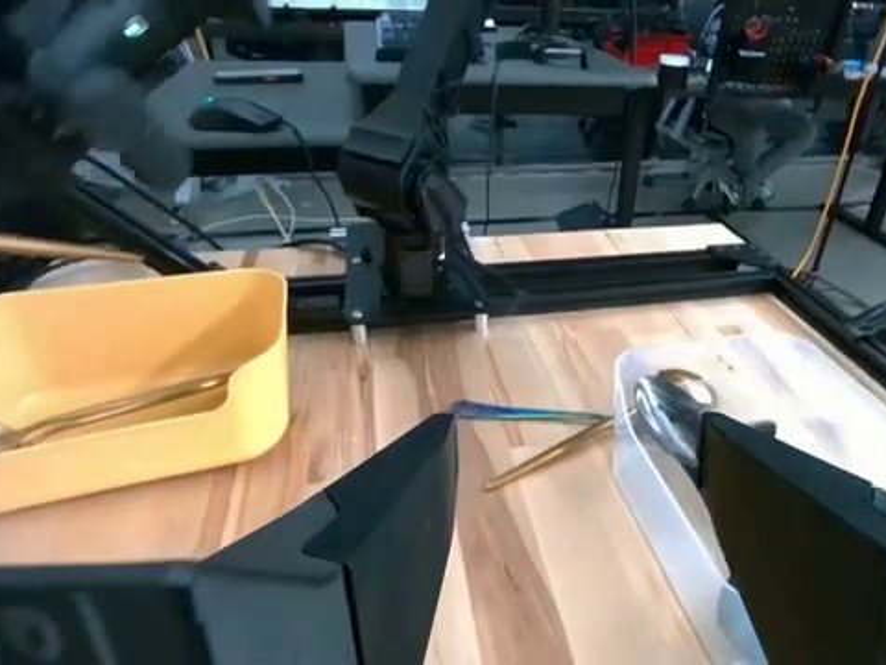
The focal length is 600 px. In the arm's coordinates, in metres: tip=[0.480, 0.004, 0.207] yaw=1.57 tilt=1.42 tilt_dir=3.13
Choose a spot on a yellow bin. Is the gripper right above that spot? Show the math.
Yellow bin: at (113, 377)
Where the gripper would land: below the image
Offset right in the image ~ -0.303 m
Offset up in the image ~ 0.269 m
Image right, in the arm's axes = (cos(yaw), sin(yaw)) = (cos(1.57), sin(1.57)) = (0.001, 1.000)
Image up, in the arm's axes = (-sin(yaw), cos(yaw)) = (-1.000, 0.001)
Move = offset right * image right + offset up * image up = -0.303 * (0.001, 1.000) + 0.269 * (-1.000, 0.001) = (-0.269, -0.303) m
Target = tip + move = (0.480, 0.004) + (-0.269, -0.303) = (0.211, -0.299) m
Length of the move = sqrt((-0.269)**2 + (-0.303)**2) = 0.405 m
Lined up (within 0.02 m)? 0.405 >= 0.02, so no
